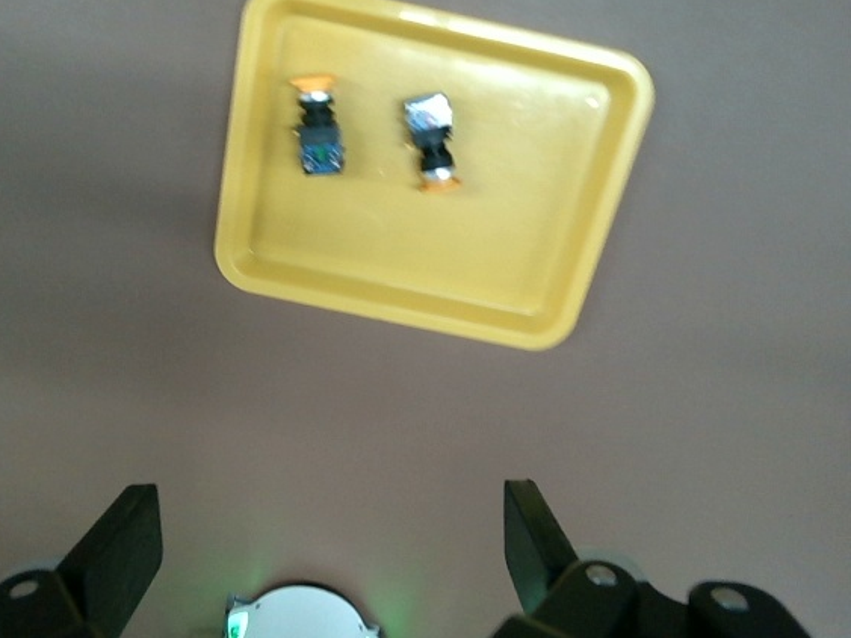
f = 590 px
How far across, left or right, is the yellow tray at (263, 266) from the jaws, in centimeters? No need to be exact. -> 9 left
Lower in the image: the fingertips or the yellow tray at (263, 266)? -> the fingertips
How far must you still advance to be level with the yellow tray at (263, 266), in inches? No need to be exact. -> 15
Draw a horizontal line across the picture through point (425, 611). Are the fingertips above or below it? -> above
